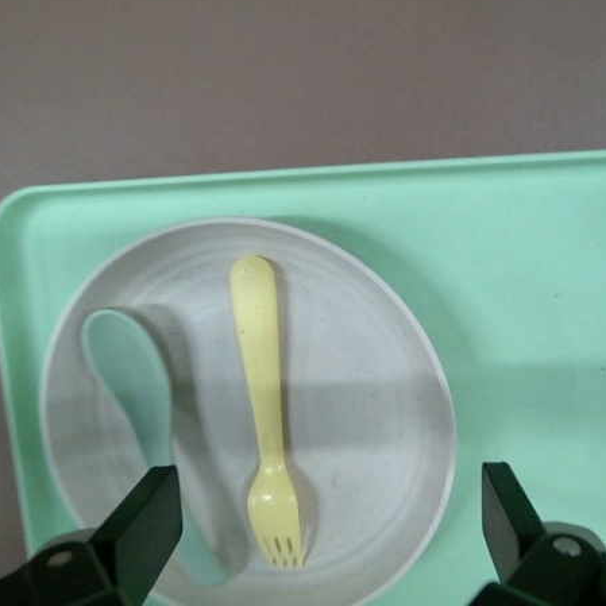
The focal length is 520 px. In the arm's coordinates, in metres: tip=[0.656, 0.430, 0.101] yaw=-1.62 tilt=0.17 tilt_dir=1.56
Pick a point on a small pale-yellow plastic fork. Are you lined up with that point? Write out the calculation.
Small pale-yellow plastic fork: pixel (263, 404)
Spot straight below the gripper: (373, 387)
Error right in the image ≈ -0.052 m
Error up in the image ≈ -0.008 m
Image right, in the arm's axes = (cos(yaw), sin(yaw)) = (cos(-1.62), sin(-1.62)) = (-0.049, -0.999)
Image up, in the arm's axes = (-sin(yaw), cos(yaw)) = (0.999, -0.049)
Move = error right * image right + error up * image up = -0.052 * (-0.049, -0.999) + (-0.008) * (0.999, -0.049) = (-0.005, 0.052) m
Goal = tip + move = (0.656, 0.430) + (-0.005, 0.052) = (0.651, 0.482) m
Length of the move = sqrt((-0.005)^2 + 0.052^2) = 0.052 m
Lined up (within 0.02 m)? 0.052 >= 0.02, so no
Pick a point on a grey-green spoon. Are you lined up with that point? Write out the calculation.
Grey-green spoon: pixel (135, 378)
Spot straight below the gripper: (373, 387)
Error right in the image ≈ -0.112 m
Error up in the image ≈ 0.005 m
Image right, in the arm's axes = (cos(yaw), sin(yaw)) = (cos(-1.62), sin(-1.62)) = (-0.049, -0.999)
Image up, in the arm's axes = (-sin(yaw), cos(yaw)) = (0.999, -0.049)
Move = error right * image right + error up * image up = -0.112 * (-0.049, -0.999) + 0.005 * (0.999, -0.049) = (0.010, 0.112) m
Goal = tip + move = (0.656, 0.430) + (0.010, 0.112) = (0.666, 0.542) m
Length of the move = sqrt(0.010^2 + 0.112^2) = 0.112 m
Lined up (within 0.02 m)? 0.112 >= 0.02, so no
